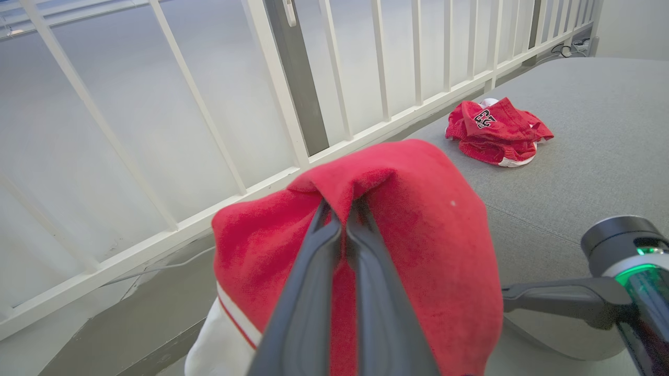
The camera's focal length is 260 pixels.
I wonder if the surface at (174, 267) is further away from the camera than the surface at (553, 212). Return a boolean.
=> true
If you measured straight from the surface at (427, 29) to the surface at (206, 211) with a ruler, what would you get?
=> 1085mm
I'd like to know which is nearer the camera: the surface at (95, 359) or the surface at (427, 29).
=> the surface at (95, 359)
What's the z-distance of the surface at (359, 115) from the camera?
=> 1216mm
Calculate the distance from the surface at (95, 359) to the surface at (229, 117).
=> 758mm
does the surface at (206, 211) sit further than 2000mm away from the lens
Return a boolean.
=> false
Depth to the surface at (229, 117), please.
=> 882mm
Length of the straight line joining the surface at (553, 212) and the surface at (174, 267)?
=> 984mm
